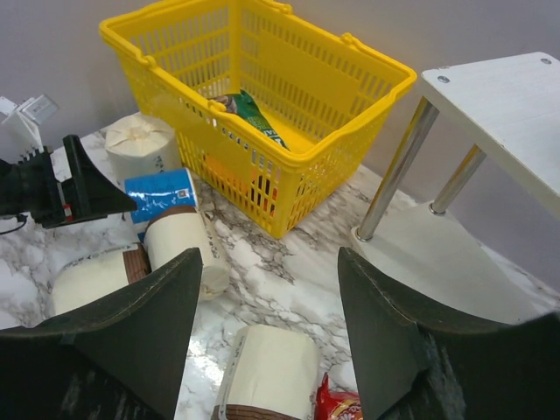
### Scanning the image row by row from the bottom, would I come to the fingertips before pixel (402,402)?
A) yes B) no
B

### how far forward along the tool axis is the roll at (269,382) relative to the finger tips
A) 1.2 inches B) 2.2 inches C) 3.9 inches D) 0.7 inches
D

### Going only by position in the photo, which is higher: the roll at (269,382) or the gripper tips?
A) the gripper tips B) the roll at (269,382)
A

